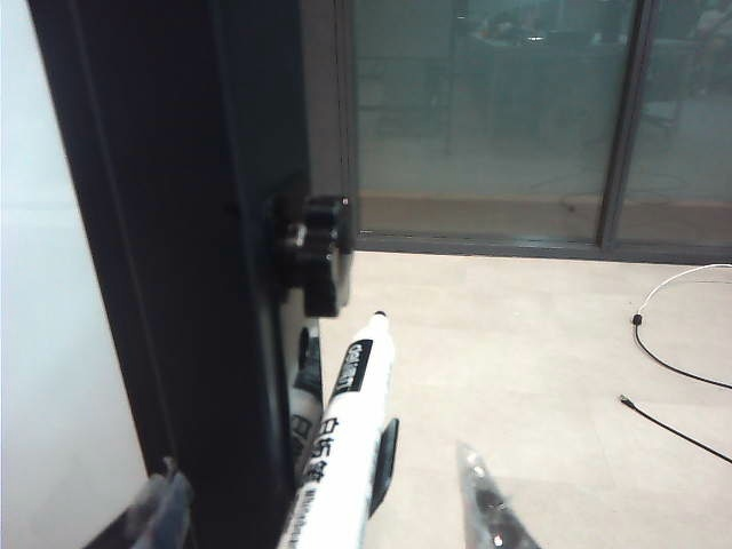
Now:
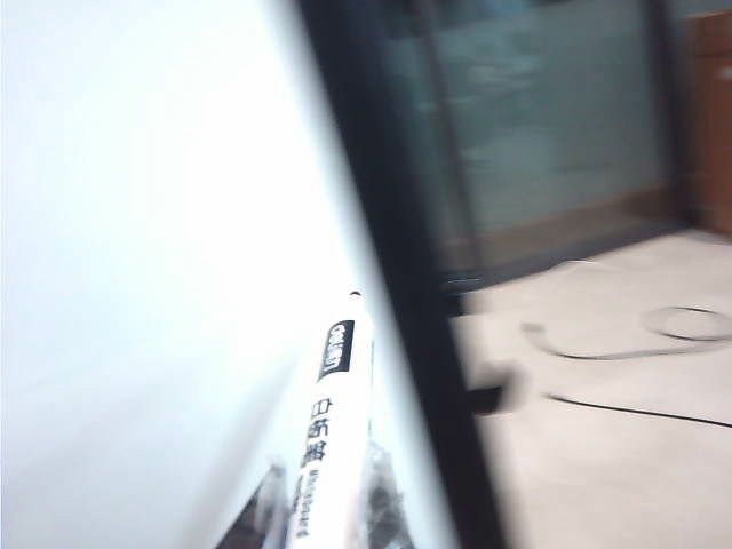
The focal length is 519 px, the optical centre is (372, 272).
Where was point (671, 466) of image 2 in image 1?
[723, 530]
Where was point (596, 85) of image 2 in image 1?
out of view
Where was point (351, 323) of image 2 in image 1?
moved
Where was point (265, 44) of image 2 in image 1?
out of view
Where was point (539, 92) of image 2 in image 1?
out of view
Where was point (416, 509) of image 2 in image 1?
out of view
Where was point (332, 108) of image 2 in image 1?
out of view
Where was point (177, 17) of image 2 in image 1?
out of view
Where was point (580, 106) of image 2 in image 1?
out of view
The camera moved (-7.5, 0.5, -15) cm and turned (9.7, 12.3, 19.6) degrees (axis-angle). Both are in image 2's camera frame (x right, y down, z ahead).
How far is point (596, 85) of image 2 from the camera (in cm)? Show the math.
In image 1: out of view, so can't triangulate
Depth: about 247.6 cm
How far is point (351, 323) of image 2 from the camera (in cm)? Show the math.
In image 1: it moved, so can't triangulate
Depth: about 16.3 cm
